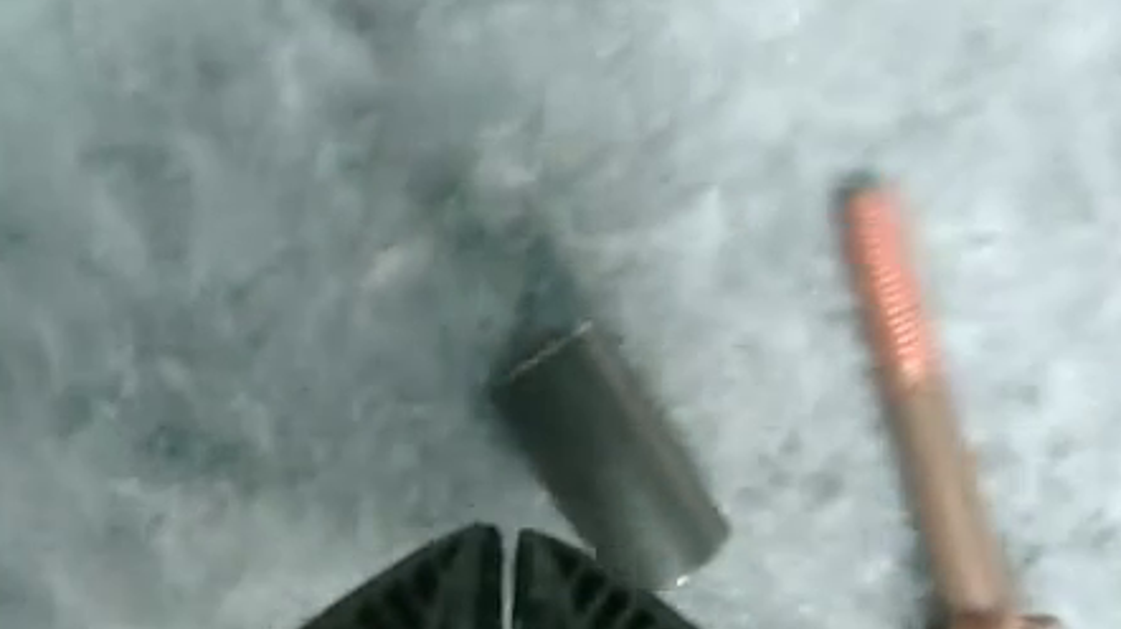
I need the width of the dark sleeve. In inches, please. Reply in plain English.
Something like 0.7 in.
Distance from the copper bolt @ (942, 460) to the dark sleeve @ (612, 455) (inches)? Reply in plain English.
It's about 2.0 in.
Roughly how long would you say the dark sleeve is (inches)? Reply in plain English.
I make the dark sleeve about 1.3 in.
